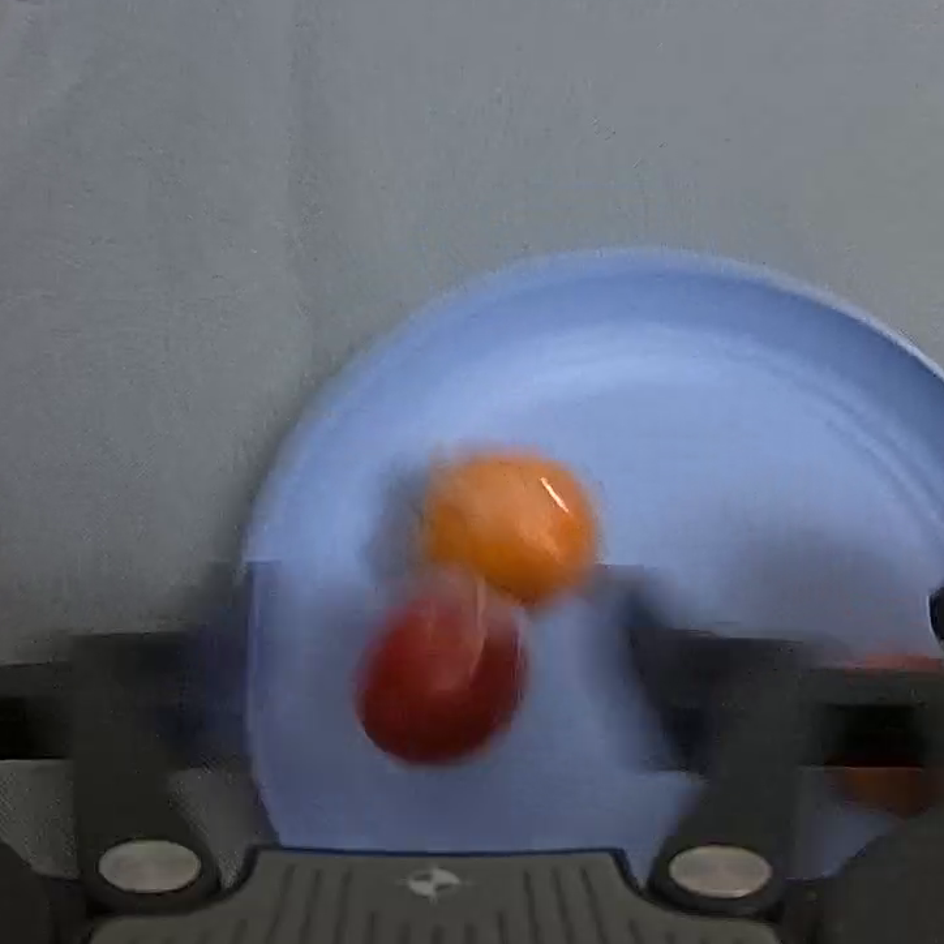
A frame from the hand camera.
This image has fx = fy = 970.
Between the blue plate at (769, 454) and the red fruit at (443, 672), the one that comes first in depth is the red fruit.
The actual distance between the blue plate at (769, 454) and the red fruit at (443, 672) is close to 4 inches.
